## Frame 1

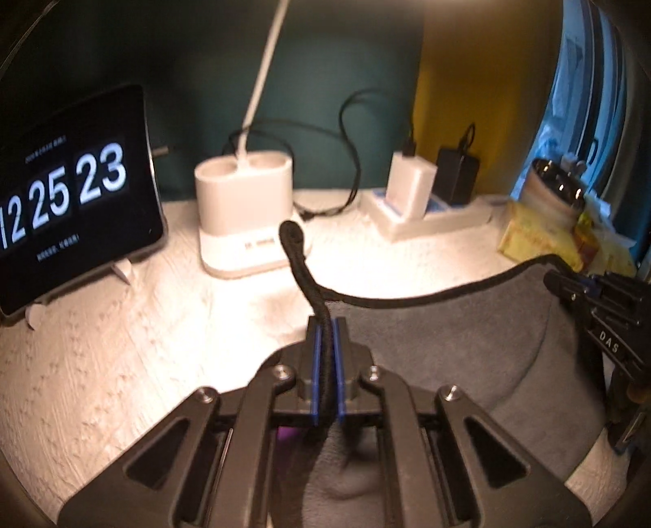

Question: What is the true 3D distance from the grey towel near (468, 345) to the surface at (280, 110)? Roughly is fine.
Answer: approx. 261 mm

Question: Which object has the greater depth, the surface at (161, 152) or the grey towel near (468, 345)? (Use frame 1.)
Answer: the surface at (161, 152)

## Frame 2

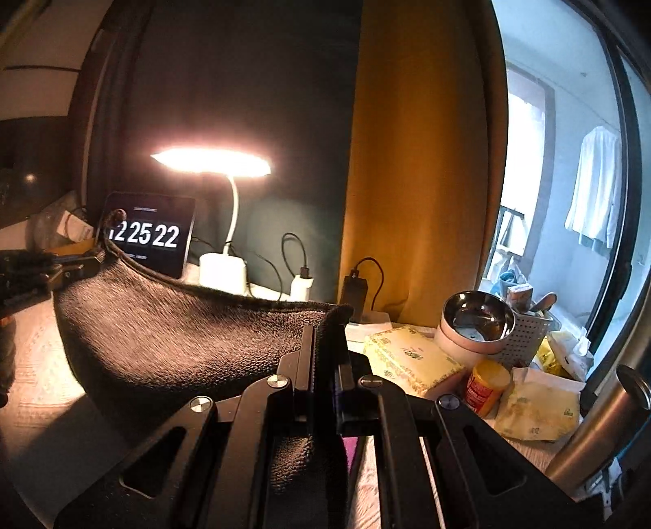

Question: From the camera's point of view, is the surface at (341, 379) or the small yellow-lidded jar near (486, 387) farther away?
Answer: the small yellow-lidded jar near (486, 387)

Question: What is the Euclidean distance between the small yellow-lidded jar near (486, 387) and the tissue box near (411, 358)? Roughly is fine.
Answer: approx. 109 mm

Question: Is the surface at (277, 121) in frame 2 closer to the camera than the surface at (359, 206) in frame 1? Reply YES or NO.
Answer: NO

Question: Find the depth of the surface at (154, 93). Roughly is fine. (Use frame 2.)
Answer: approx. 382 mm

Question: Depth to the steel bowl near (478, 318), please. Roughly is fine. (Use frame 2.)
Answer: approx. 328 mm

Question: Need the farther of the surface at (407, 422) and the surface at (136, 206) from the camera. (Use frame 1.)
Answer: the surface at (136, 206)

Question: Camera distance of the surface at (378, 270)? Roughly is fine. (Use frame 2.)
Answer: approx. 431 mm

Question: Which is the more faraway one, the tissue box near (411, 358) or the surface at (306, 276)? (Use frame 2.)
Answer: the surface at (306, 276)

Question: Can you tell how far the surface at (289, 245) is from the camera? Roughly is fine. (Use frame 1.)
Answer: approx. 130 mm

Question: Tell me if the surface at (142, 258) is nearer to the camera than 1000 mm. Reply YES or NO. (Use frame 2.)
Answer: YES

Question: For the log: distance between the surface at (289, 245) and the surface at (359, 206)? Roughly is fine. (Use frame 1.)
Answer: approx. 185 mm

